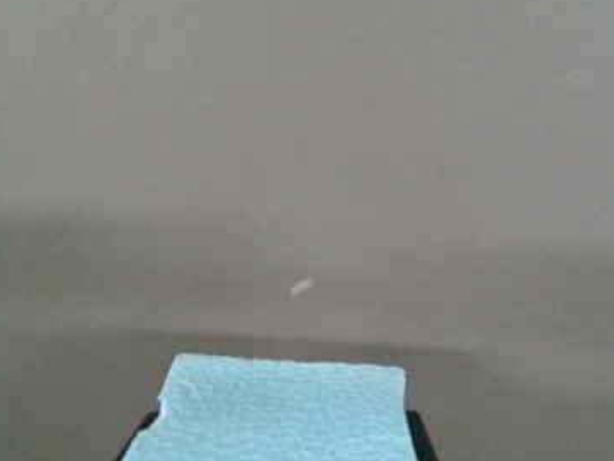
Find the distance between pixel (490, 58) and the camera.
21.1 centimeters
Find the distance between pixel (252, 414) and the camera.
13.6 centimeters
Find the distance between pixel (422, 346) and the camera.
23.2 centimeters
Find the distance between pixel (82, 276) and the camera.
23.0 centimeters
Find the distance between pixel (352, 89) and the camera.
21.4 centimeters
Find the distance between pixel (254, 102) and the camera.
21.6 centimeters
